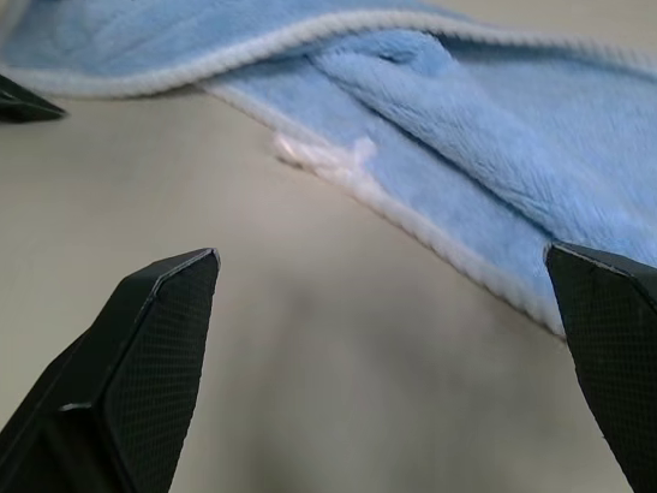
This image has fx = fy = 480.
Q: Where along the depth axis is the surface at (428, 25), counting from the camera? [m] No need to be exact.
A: 0.21
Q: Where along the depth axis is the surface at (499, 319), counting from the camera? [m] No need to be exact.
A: 0.14
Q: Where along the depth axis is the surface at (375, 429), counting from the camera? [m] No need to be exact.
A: 0.12
